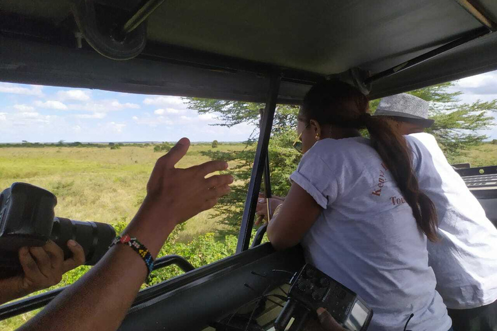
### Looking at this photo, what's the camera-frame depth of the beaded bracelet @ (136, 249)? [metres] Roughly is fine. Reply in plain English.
The depth of the beaded bracelet @ (136, 249) is 0.7 meters.

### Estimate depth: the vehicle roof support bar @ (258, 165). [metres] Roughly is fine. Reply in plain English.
In this image, the depth of the vehicle roof support bar @ (258, 165) is roughly 1.5 meters.

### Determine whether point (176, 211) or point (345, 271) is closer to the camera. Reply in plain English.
In the comparison between point (176, 211) and point (345, 271), the closer to the camera is point (176, 211).

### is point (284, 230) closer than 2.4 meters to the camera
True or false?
true

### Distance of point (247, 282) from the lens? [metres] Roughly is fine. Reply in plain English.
Seen from the camera, point (247, 282) lies at a depth of 1.3 meters.

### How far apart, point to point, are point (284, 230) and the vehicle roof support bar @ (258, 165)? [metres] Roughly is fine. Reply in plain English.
The Euclidean distance from point (284, 230) to the vehicle roof support bar @ (258, 165) measures 0.3 meters.

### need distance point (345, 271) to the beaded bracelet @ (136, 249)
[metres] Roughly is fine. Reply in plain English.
distance from point (345, 271) to the beaded bracelet @ (136, 249) is roughly 0.7 meters

